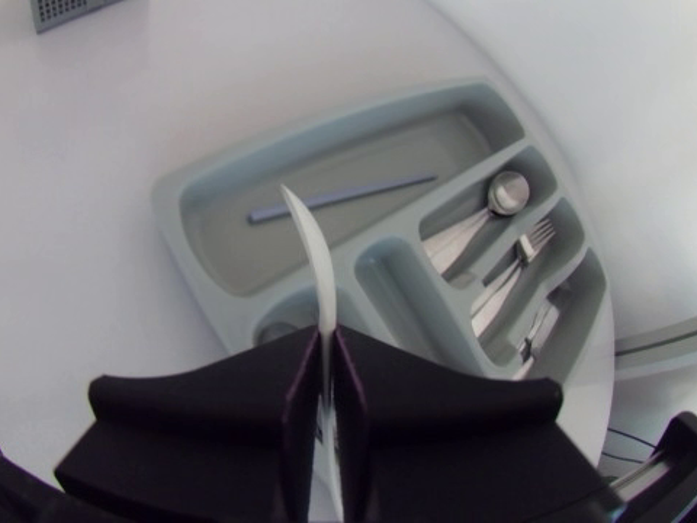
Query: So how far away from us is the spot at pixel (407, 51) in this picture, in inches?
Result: Roughly 14.1 inches.
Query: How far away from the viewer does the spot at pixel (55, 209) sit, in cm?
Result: It's roughly 14.8 centimetres from the lens.
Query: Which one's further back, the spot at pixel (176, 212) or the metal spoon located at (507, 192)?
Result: The metal spoon located at (507, 192) is more distant.
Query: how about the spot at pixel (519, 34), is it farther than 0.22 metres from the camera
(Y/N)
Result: Y.
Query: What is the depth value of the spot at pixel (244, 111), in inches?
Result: About 9.1 inches from the camera.
